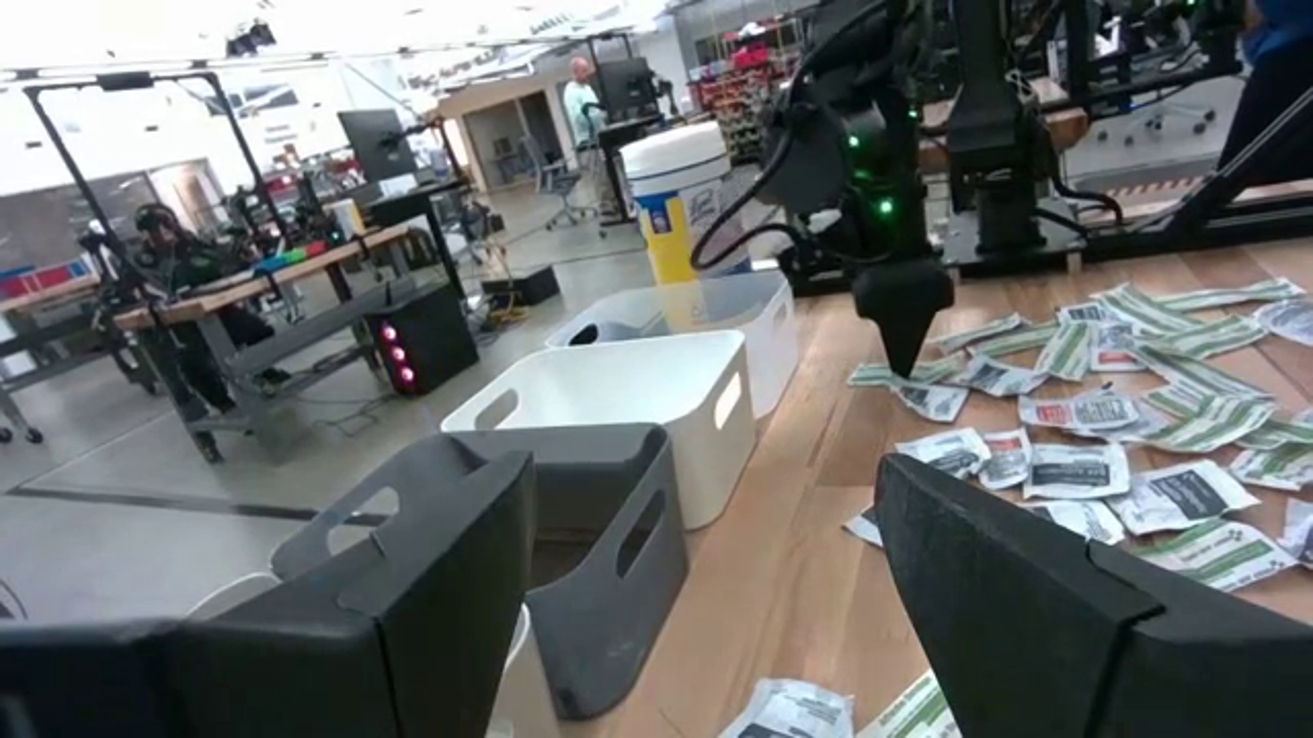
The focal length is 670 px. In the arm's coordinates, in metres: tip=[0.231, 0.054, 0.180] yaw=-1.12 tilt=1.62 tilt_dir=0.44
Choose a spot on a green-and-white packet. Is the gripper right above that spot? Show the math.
Green-and-white packet: at (1223, 554)
Spot straight below the gripper: below the picture
Gap right in the picture: about 0.208 m
Gap up in the picture: about 0.156 m
Picture right, in the arm's axes = (cos(yaw), sin(yaw)) = (cos(-1.12), sin(-1.12)) = (0.436, -0.900)
Picture up, in the arm's axes = (-sin(yaw), cos(yaw)) = (0.900, 0.436)
Move = gap right * picture right + gap up * picture up = 0.208 * (0.436, -0.900) + 0.156 * (0.900, 0.436) = (0.231, -0.119) m
Target = tip + move = (0.231, 0.054) + (0.231, -0.119) = (0.462, -0.065) m
Length of the move = sqrt(0.231^2 + (-0.119)^2) = 0.260 m
Lined up (within 0.02 m)? 0.260 >= 0.02, so no
